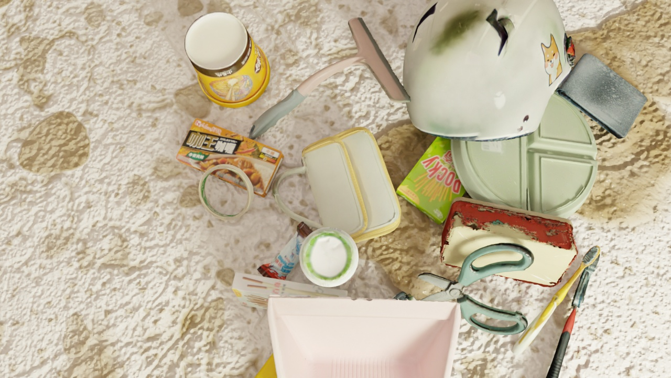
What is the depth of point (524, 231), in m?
0.626
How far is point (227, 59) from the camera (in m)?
0.686
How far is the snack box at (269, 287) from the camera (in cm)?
67.8
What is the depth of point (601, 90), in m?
0.724
